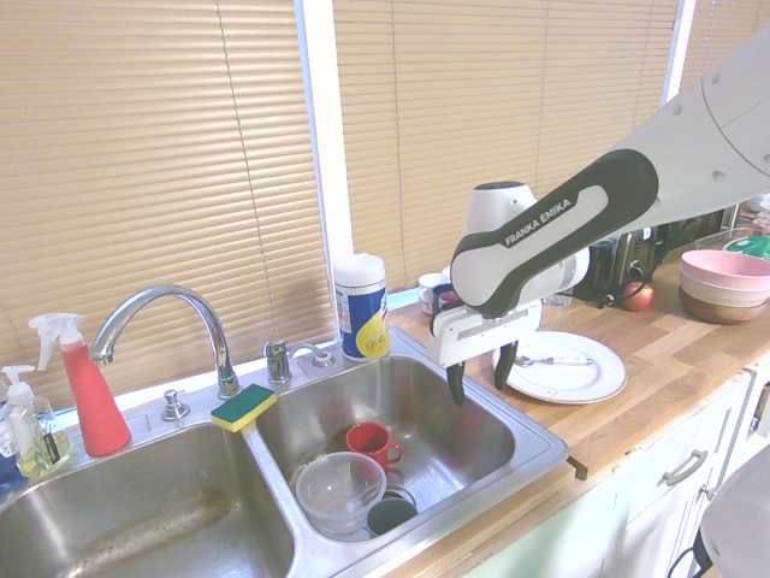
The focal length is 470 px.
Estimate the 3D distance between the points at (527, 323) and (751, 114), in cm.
44.5
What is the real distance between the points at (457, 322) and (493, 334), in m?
0.081
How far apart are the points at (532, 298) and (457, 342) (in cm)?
16.6
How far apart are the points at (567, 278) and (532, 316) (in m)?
0.191
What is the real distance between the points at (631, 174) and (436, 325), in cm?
34.1
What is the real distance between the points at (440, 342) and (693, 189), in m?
0.369
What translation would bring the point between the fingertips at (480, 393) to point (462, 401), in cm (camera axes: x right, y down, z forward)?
-3.5, 0.6, -3.3
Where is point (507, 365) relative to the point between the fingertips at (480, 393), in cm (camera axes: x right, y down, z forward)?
4.1, -4.7, -1.0
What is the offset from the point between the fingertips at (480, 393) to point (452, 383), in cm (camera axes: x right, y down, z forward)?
-5.1, -2.3, -3.4
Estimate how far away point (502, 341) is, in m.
0.735
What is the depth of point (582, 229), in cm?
43.2
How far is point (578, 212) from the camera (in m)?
0.433
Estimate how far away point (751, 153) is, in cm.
36.3
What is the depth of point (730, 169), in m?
0.368
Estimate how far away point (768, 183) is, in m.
0.373
